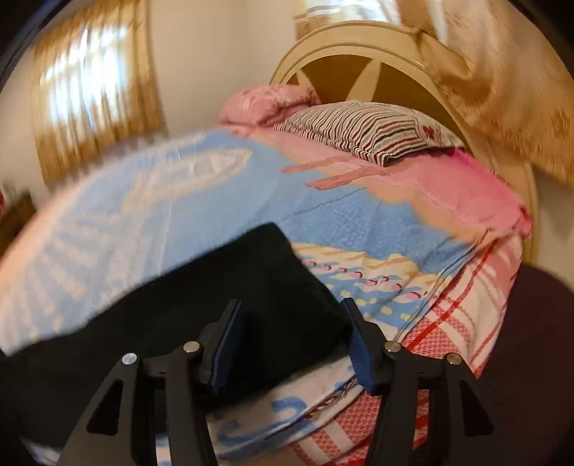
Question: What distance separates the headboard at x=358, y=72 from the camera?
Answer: ~73.3 centimeters

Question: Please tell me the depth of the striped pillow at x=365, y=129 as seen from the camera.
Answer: ~42.5 centimeters

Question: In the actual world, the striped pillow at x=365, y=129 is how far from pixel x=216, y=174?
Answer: ~34.7 centimeters

